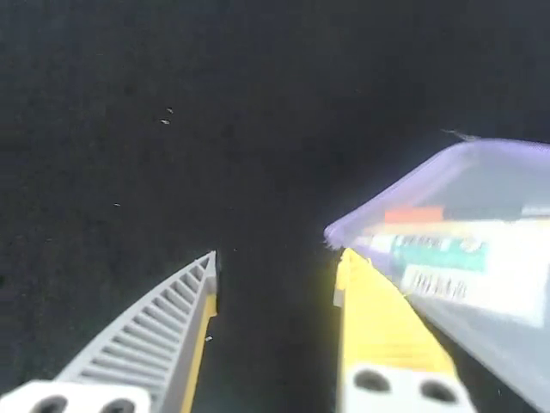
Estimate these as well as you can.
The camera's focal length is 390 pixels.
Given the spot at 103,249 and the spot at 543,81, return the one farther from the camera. spot at 543,81
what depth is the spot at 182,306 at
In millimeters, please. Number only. 109
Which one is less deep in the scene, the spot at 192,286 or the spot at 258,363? spot at 192,286
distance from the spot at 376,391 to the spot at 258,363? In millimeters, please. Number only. 201
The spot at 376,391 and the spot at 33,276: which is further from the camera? spot at 33,276
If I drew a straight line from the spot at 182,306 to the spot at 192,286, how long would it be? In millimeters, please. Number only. 14
